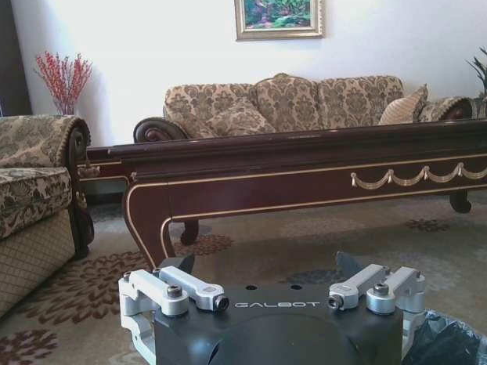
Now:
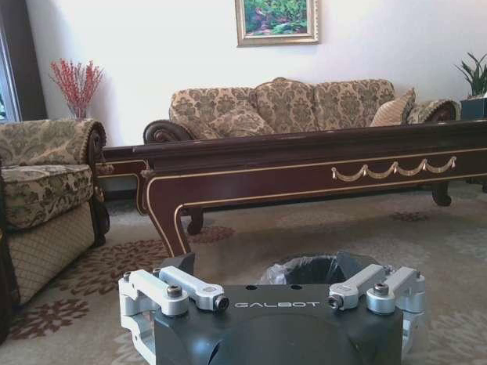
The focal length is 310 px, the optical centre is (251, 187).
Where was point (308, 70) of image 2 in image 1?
[311, 66]
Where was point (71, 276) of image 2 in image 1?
[43, 298]
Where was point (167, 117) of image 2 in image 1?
[160, 114]
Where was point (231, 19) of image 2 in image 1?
[229, 11]
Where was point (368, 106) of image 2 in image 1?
[375, 104]
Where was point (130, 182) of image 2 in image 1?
[121, 185]
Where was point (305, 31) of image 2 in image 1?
[308, 24]
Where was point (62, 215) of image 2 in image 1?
[31, 227]
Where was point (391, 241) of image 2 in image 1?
[412, 255]
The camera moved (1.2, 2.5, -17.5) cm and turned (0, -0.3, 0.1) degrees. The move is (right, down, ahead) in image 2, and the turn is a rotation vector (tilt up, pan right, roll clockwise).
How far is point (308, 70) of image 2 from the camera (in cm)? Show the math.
In image 1: (311, 66)
Lens distortion: small
With the camera's turn undone = (311, 66) rotated by (0, 0.3, -0.1) degrees = (312, 66)
Shift in x = 312 − 308 = 4 px, too small to triangulate
Depth ≈ 302.7 cm
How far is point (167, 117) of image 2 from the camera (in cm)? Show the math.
In image 1: (160, 114)
Lens distortion: small
With the camera's turn undone = (160, 114) rotated by (0, 0.3, -0.1) degrees = (162, 114)
Shift in x = 162 − 167 = -5 px, too small to triangulate
Depth ≈ 292.8 cm
